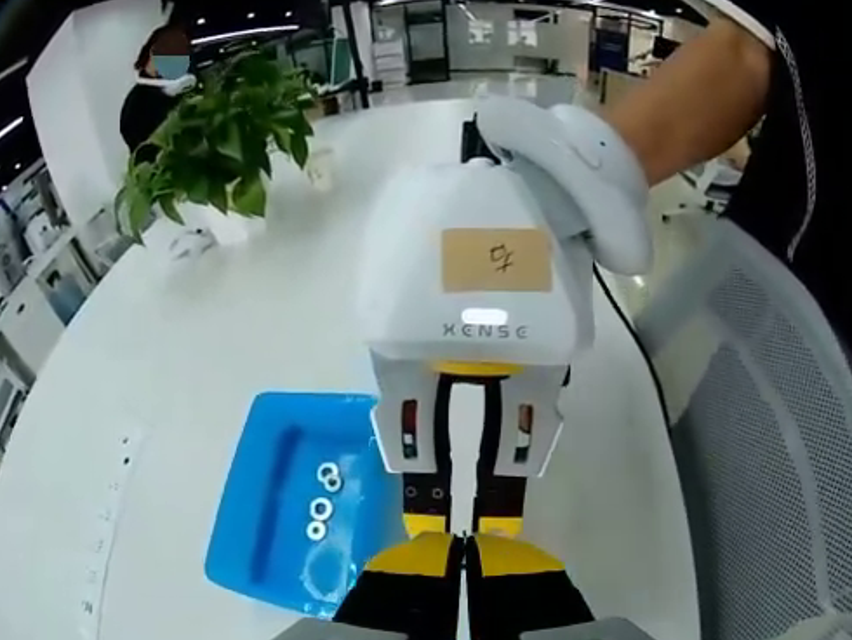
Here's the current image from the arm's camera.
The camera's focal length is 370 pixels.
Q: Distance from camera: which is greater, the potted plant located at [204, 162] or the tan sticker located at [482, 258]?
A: the potted plant
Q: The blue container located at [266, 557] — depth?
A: approximately 24.0 cm
